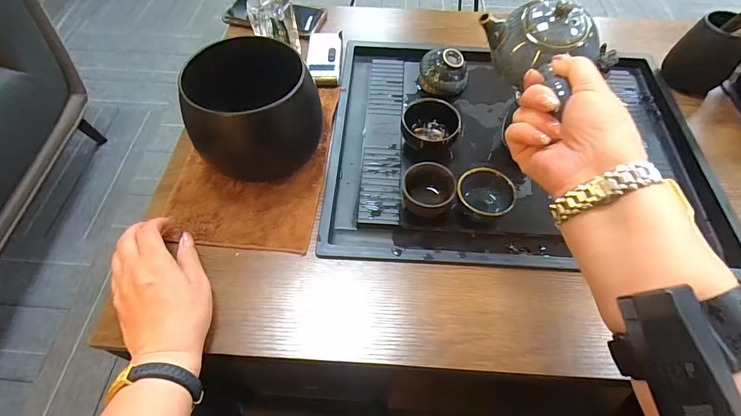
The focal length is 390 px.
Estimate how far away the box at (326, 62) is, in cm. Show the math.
Endpoints: (324, 33), (324, 87)
Real span ≈ 8.2 cm
Span in pixels = 87 - 33 = 54 px
Depth = focal length × real span / span in pixels = 390 × 8.2 / 54 = 59.2 cm
